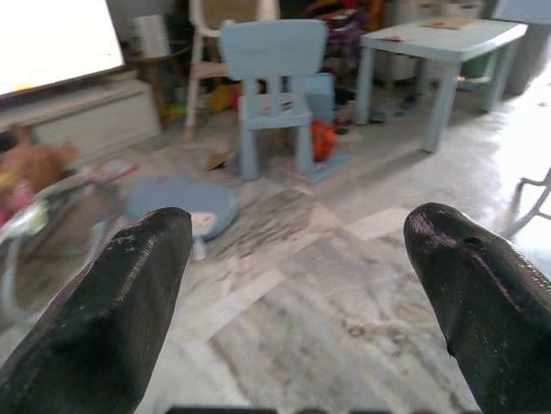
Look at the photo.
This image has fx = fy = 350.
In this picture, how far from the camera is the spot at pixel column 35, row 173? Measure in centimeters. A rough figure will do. 104
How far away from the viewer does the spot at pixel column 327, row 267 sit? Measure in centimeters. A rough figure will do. 114
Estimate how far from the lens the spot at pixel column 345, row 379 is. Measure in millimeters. 860
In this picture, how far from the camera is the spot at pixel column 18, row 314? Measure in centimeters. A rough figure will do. 103
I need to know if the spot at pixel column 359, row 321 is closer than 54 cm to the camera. no
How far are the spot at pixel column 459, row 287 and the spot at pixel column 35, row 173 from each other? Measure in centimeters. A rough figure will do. 123
